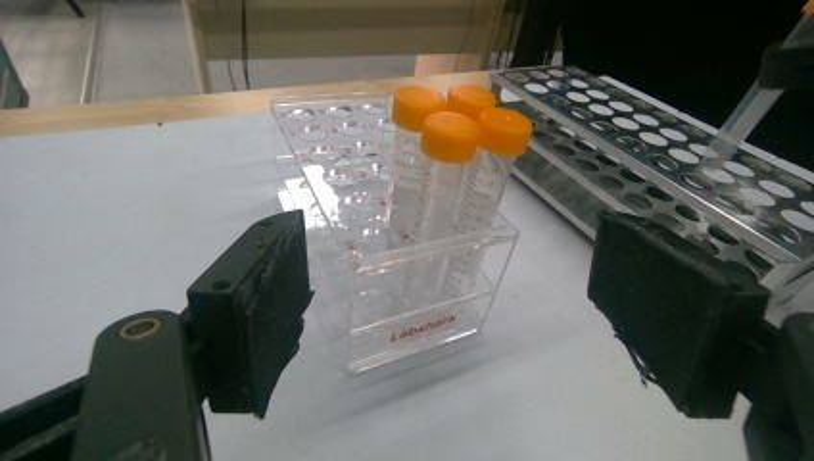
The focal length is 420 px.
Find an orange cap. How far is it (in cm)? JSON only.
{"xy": [450, 129], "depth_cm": 14.6}
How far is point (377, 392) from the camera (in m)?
0.196
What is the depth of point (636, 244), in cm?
8.6
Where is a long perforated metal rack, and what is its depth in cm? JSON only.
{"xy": [578, 168], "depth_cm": 29.7}
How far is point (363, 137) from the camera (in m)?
0.241
